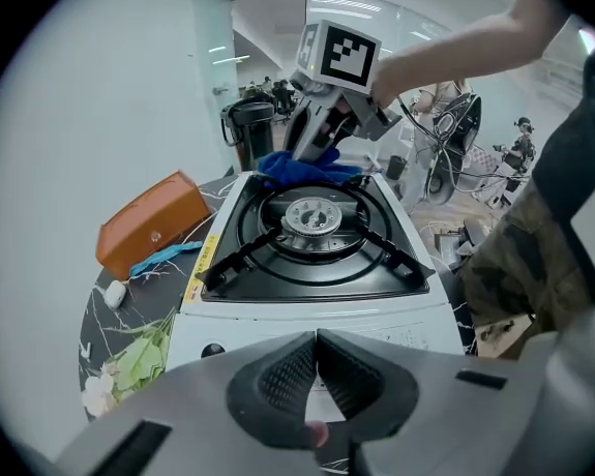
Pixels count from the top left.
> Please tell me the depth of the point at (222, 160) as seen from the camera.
170.8 cm
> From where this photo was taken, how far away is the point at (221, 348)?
10.8 cm
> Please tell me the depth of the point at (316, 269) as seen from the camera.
14.5 cm
